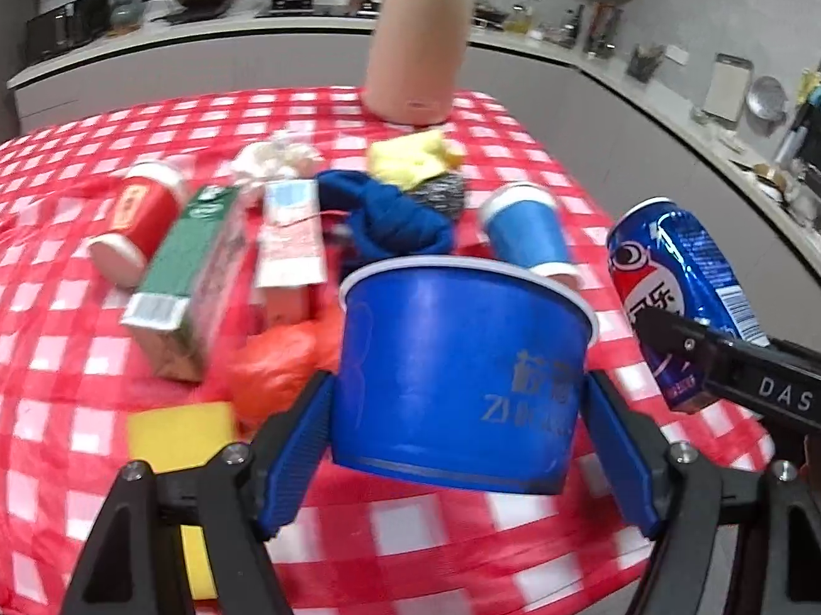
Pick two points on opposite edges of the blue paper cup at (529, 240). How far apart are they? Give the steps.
Real size ≈ 5.6 cm
Edge pixels: (492, 253), (563, 230)
Apparent size = sqrt((563 - 492)^2 + (253 - 230)^2) = 75 px
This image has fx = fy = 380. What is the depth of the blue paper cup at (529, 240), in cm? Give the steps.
Distance = focal length * real size / apparent size = 380 * 5.6 / 75 = 28.4 cm
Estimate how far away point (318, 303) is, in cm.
20.6
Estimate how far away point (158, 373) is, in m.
0.175
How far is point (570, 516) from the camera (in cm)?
17.9
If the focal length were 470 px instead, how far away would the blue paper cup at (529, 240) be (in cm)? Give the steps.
Distance = focal length * real size / apparent size = 470 * 5.6 / 75 = 35.1 cm
